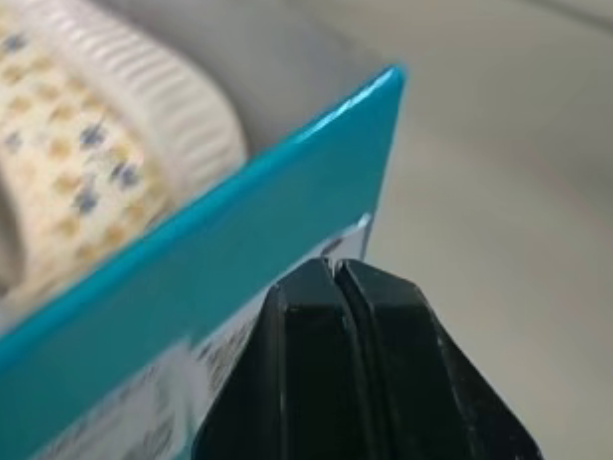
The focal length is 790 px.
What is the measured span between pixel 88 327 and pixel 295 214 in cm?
5.2

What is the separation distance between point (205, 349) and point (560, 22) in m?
0.241

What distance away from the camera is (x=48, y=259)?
0.173 m

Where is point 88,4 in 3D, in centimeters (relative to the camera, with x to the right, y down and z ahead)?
(-5.8, -6.0, 20.6)

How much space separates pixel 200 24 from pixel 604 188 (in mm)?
150

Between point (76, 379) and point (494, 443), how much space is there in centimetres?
8.3

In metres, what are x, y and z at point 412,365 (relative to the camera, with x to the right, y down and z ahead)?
(0.010, 0.012, 0.072)

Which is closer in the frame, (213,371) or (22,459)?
(22,459)

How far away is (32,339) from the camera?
114 mm

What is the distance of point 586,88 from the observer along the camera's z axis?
306 mm

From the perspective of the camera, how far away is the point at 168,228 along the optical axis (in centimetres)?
13.1

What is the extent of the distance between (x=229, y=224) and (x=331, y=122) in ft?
0.093

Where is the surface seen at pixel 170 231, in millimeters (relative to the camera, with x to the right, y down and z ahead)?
(-23, 0, 130)

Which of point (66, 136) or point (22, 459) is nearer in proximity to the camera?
point (22, 459)

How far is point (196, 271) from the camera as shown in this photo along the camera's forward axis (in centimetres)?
14.2

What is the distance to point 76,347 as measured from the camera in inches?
4.89

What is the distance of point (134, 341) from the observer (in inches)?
5.44

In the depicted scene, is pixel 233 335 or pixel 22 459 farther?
pixel 233 335

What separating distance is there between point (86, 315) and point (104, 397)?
1.00 inches

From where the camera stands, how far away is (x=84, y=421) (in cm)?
13.9

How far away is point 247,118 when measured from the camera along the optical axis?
0.201 m
